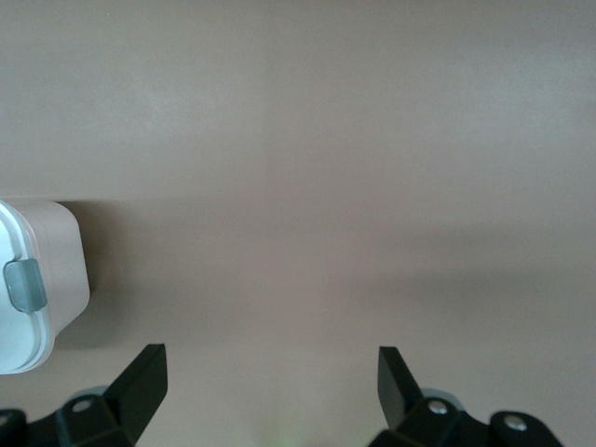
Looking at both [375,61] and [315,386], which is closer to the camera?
[375,61]

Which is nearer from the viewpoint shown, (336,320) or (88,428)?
(88,428)

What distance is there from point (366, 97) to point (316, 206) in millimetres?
180

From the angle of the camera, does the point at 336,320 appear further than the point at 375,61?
Yes

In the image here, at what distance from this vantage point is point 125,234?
58.2 centimetres

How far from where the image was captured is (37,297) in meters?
0.442

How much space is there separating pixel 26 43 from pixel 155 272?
39.0 cm

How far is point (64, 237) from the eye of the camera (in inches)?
20.57

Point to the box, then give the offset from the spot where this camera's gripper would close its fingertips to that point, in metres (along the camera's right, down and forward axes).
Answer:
[55,266], offset (-0.326, -0.002, 0.327)

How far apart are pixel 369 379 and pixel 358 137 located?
412 mm

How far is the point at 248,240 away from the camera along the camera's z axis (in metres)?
0.582

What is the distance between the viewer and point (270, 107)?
0.541m

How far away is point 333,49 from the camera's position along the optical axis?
1.722 feet

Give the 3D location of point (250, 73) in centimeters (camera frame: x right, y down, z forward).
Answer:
(-7.3, -22.5, 53.3)

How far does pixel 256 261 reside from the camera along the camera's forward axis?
23.16 inches

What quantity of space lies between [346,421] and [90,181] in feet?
1.962

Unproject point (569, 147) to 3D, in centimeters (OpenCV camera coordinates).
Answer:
(41.2, -11.9, 54.6)

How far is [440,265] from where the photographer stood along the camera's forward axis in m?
0.585
